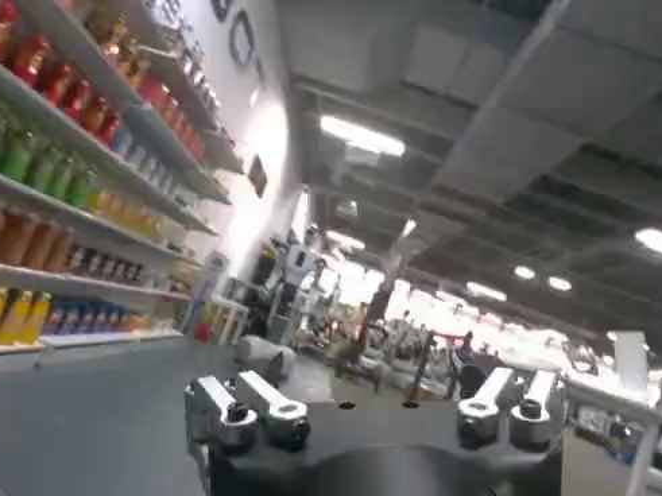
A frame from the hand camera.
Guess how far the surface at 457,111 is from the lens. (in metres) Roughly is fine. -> 5.3 m
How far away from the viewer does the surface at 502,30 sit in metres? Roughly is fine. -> 3.7 m
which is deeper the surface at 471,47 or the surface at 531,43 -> the surface at 471,47
